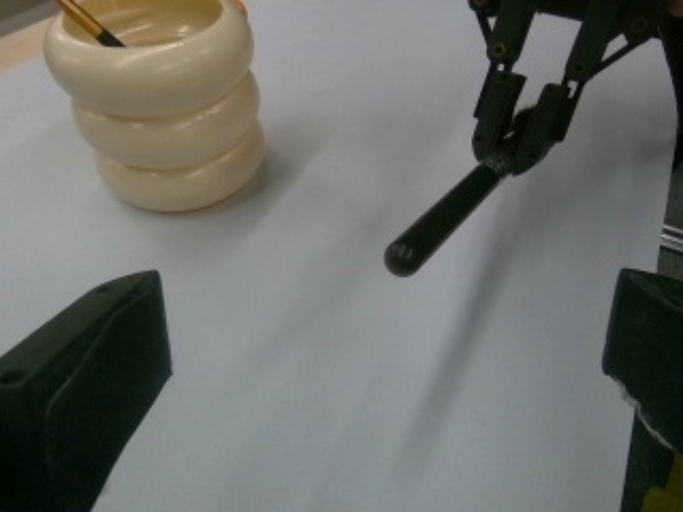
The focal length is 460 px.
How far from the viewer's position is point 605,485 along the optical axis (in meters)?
0.188

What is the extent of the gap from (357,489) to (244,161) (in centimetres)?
19.0

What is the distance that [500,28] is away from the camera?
19.6 centimetres

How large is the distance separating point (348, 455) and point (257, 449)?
0.038 m

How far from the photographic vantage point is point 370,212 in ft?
0.944

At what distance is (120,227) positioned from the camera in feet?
0.890

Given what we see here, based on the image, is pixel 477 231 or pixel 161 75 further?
pixel 477 231

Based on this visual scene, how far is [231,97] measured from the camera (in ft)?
0.820

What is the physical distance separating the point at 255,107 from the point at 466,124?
0.168m

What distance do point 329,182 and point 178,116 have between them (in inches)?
4.13

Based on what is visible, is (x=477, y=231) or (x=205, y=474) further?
(x=477, y=231)

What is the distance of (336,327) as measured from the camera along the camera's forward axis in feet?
0.764

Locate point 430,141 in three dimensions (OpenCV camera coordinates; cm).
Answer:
(6.4, -8.3, 33.7)

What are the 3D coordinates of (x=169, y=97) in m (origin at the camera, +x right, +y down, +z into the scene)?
(-0.082, -0.076, 0.220)

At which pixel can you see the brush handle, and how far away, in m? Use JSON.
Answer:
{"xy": [442, 218], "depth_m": 0.158}

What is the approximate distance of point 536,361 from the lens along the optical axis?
8.83 inches

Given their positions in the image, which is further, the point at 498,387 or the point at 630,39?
the point at 498,387

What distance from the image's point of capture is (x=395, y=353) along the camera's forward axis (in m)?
0.225
